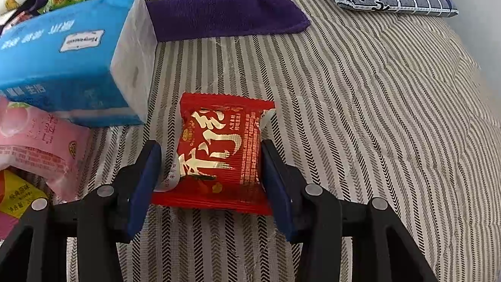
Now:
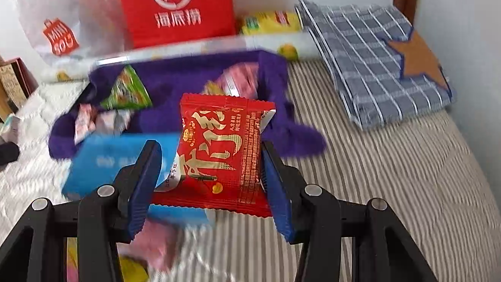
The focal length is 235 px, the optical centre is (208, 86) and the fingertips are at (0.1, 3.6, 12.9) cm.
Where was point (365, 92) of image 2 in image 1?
out of view
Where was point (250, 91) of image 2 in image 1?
out of view
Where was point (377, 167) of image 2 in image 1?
[381, 53]
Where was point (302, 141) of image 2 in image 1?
[277, 15]
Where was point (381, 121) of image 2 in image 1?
[377, 3]
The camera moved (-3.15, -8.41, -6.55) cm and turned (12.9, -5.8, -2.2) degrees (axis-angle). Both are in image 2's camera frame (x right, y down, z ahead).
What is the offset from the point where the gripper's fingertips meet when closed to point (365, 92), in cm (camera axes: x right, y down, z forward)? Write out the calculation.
In image 1: out of view, so can't triangulate
Estimated depth ≈ 27.9 cm
Right of the camera ≈ 22.2 cm
Down from the camera ≈ 0.8 cm
Offset = (right, down, depth) - fingertips = (22.2, 0.8, 27.9) - (0.1, 3.6, 12.9) = (22.1, -2.8, 15.0) cm
Between the fingers? no
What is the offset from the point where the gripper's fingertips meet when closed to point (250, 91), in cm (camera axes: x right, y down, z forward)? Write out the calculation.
In image 1: out of view, so can't triangulate
Estimated depth ≈ 30.1 cm
Right of the camera = (x - centre x) * depth / focal length = (250 - 208) * 30.1 / 235 = 5.4 cm
Down from the camera = (y - centre y) * depth / focal length = (91 - 86) * 30.1 / 235 = 0.6 cm
Offset = (right, down, depth) - fingertips = (5.4, 0.6, 30.1) - (0.1, 3.6, 12.9) = (5.3, -3.0, 17.2) cm
Between the fingers? no
